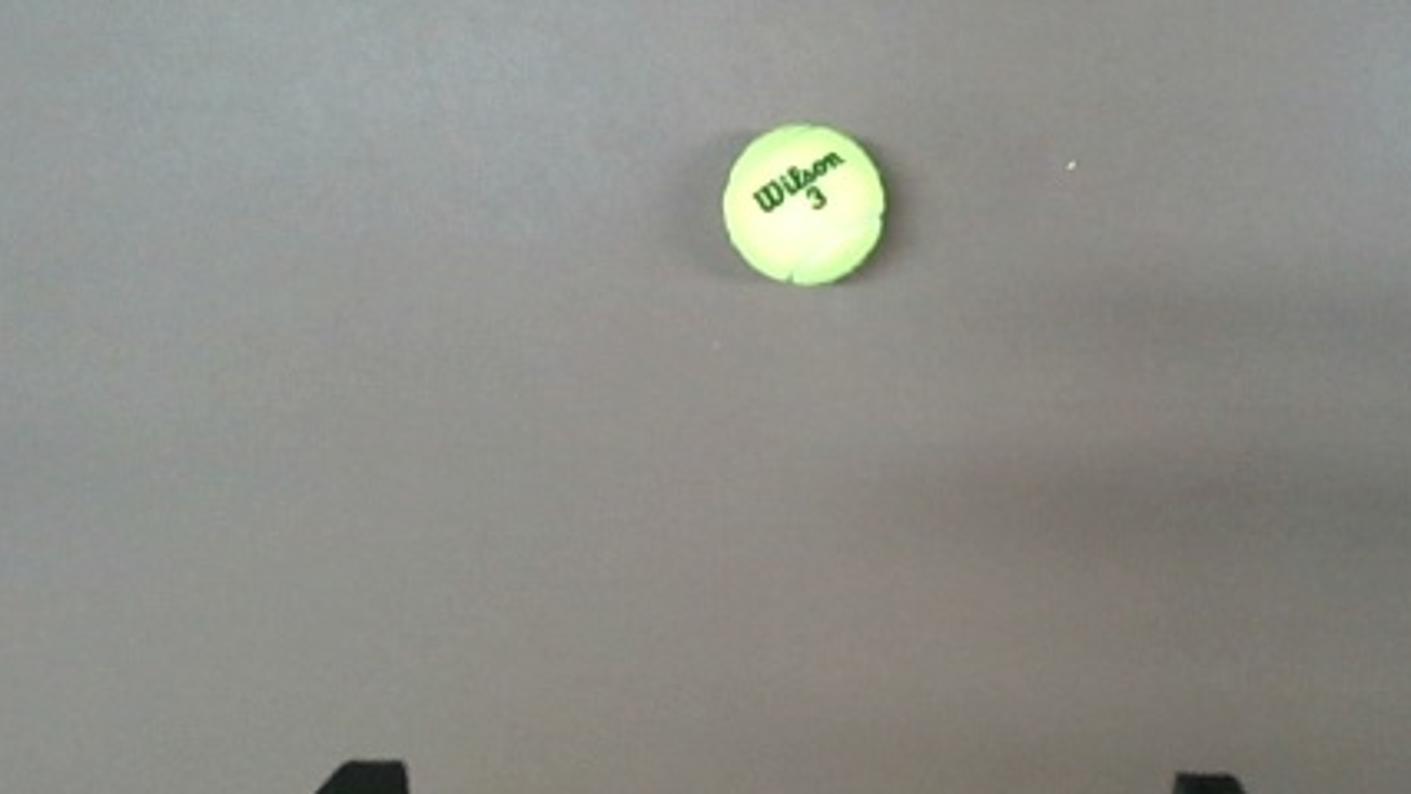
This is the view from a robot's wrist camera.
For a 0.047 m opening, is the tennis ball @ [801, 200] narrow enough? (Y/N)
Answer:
N
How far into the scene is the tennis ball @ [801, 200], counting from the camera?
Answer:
I'd say 53.2 cm.
